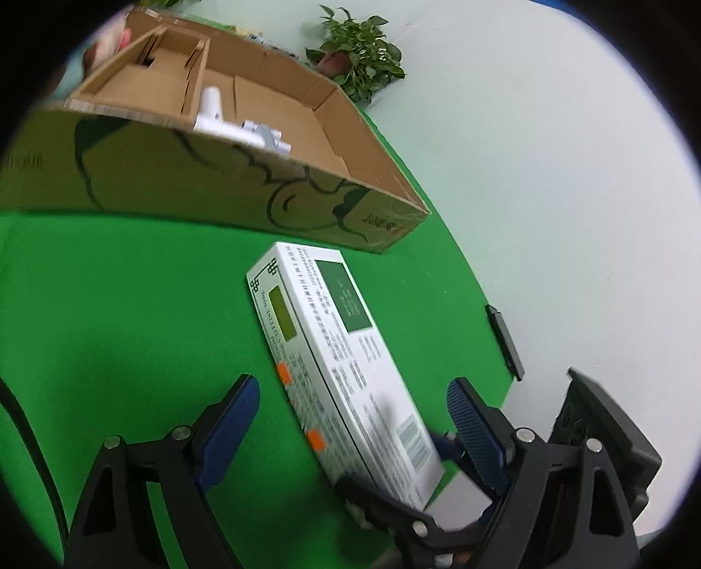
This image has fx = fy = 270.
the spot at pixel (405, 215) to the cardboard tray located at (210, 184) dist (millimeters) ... 182
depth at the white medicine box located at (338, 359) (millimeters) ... 136
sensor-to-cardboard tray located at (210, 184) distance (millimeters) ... 129
